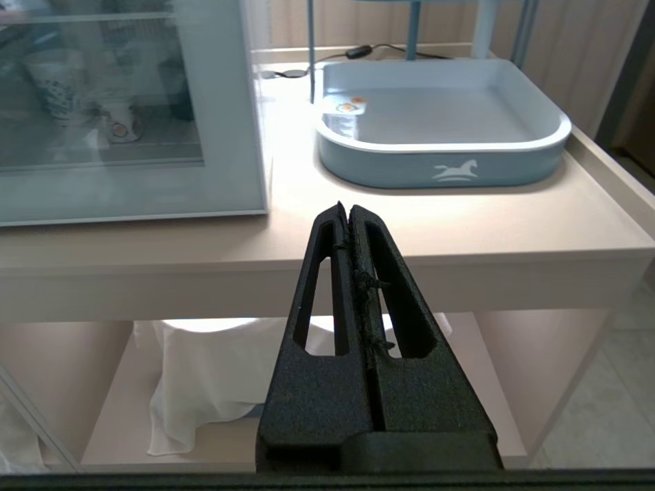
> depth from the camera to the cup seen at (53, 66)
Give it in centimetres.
41.5 centimetres
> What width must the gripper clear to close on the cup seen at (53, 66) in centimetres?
4.8 centimetres
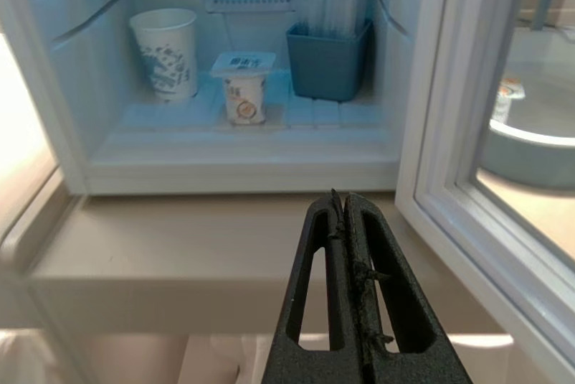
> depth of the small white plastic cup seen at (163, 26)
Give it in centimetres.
54.0 centimetres
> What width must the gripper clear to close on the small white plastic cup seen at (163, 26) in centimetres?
5.7 centimetres
